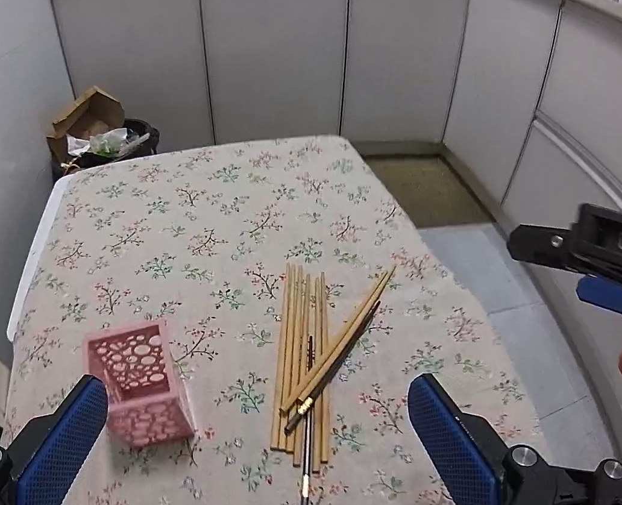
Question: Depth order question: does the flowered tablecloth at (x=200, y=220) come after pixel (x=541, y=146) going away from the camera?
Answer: no

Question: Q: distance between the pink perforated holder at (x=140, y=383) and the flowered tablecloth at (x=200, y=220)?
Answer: 0.28m

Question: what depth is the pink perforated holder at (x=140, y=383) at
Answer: 0.32m

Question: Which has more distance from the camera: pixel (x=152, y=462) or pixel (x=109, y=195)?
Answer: pixel (x=109, y=195)

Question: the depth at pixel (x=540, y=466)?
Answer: 0.06m

